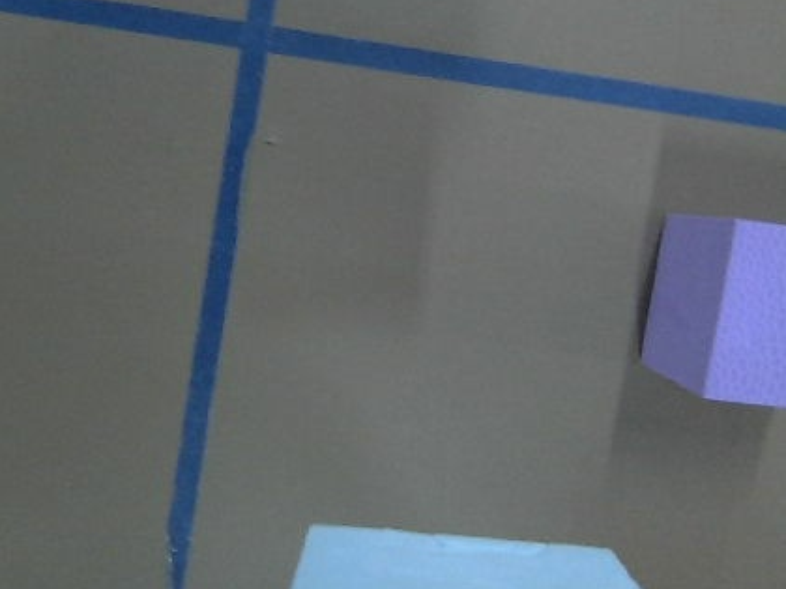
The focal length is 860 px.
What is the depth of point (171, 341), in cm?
33.1
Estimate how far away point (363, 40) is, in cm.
32.4
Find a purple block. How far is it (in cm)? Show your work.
Location: (771, 315)
Edge pixels: (761, 403), (785, 227)
Span in pixels = sqrt((785 - 761)**2 + (403 - 227)**2) = 178 px
Actual span ~ 5.9 cm
Distance from the camera = focal length * actual span / span in pixels = 860 * 5.9 / 178 = 28.5 cm
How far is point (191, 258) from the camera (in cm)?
32.8
